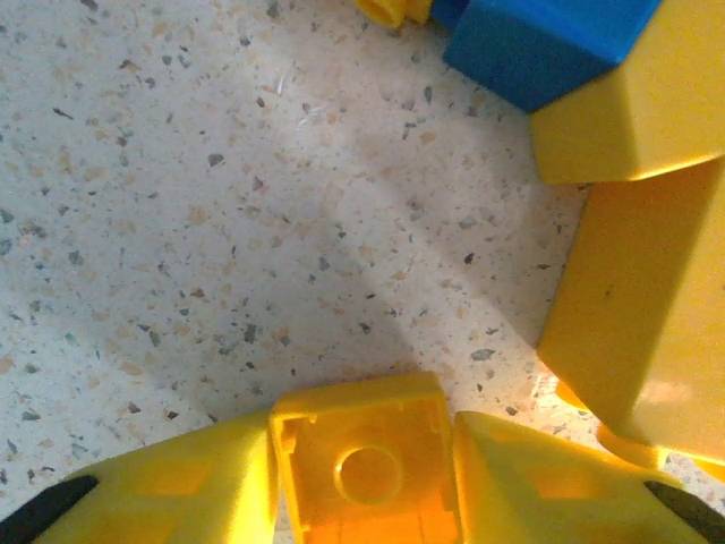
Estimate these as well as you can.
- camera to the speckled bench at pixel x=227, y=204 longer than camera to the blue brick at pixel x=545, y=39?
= yes
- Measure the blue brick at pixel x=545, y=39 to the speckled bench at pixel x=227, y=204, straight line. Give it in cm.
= 6.0
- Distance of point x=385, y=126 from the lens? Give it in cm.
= 8.2
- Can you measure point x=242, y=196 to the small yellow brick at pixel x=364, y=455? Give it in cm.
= 5.7
